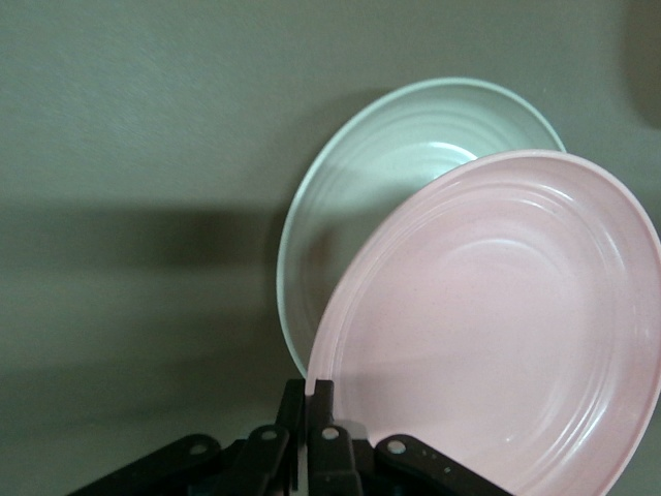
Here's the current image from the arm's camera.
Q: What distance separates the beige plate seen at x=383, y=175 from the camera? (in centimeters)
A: 21.6
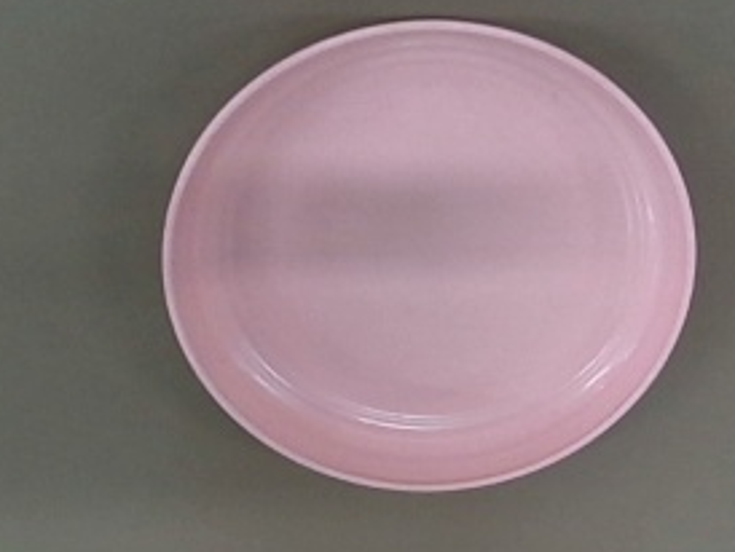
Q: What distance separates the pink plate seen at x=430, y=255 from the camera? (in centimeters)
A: 41.2
